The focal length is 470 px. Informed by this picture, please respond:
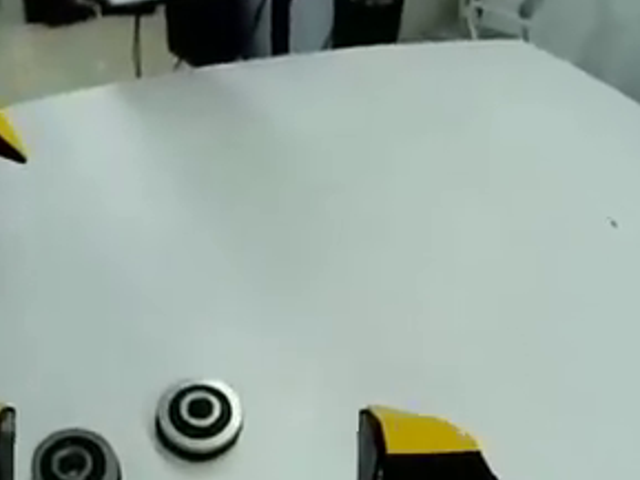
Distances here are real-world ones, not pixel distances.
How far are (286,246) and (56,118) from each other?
31.6 centimetres

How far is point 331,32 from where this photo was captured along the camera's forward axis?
6.130 feet

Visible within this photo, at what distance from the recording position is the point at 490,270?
0.365 metres

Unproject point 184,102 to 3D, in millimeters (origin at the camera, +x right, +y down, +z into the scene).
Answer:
(-155, -161, 514)

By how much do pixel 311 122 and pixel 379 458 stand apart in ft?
1.507

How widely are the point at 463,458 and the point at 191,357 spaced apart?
203mm

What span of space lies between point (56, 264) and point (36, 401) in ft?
0.372

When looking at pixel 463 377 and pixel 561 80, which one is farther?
pixel 561 80

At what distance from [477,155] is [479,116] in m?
0.129

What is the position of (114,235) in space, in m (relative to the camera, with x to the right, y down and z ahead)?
(-0.153, -0.001, 0.326)

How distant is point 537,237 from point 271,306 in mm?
264

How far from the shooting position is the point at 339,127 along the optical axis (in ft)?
1.698

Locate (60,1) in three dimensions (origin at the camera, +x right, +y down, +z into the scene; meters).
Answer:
(-1.772, -1.709, 2.638)

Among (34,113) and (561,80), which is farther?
(561,80)

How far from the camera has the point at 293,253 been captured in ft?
1.133

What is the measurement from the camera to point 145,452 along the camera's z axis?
21.0 centimetres

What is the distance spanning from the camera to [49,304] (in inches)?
10.41

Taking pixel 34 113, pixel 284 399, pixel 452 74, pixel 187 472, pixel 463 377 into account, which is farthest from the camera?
pixel 452 74

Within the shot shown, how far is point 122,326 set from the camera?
267 mm

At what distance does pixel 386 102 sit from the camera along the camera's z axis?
0.593m

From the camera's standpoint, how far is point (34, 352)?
0.235 meters

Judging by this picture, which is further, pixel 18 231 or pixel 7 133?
pixel 18 231

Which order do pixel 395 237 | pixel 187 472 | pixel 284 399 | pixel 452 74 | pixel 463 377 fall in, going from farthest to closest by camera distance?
pixel 452 74 > pixel 395 237 > pixel 463 377 > pixel 284 399 > pixel 187 472
